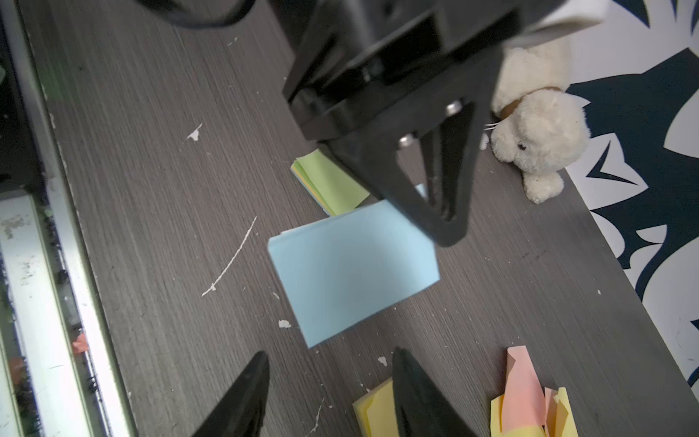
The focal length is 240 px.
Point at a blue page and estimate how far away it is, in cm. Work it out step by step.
Location: (355, 261)
Edges: (338, 216), (377, 311)
Span in pixels = √((377 - 338)² + (311 - 216)²) = 103 px
Actual span ≈ 4.8 cm
Depth = focal length × actual span / span in pixels = 240 × 4.8 / 103 = 11.2 cm
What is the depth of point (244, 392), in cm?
7.1
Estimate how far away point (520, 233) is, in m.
0.37
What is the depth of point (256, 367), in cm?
8.1
